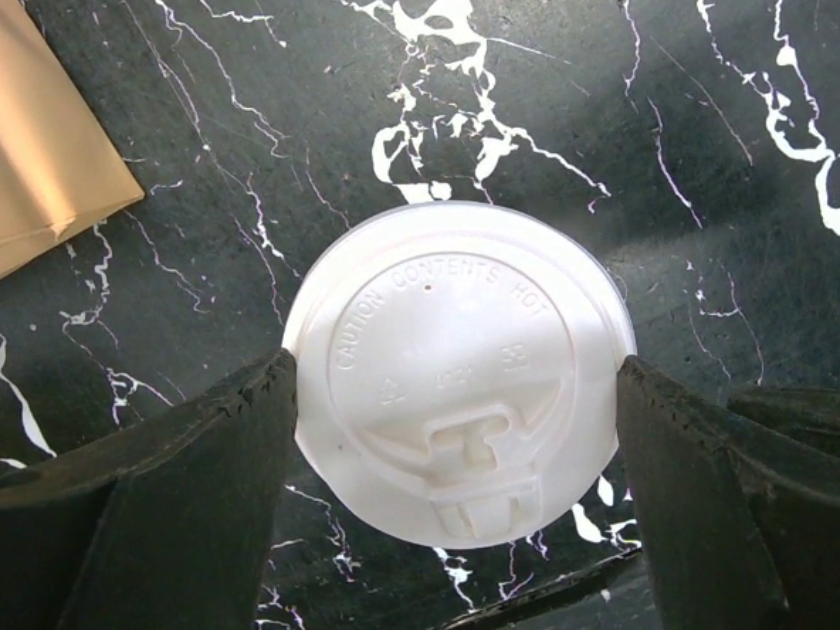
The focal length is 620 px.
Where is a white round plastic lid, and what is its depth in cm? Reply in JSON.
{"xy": [461, 339], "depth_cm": 14.5}
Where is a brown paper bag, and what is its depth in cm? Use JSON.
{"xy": [2, 175], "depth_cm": 16.7}
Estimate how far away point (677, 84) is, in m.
0.224
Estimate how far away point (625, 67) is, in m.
0.222
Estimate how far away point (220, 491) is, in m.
0.106
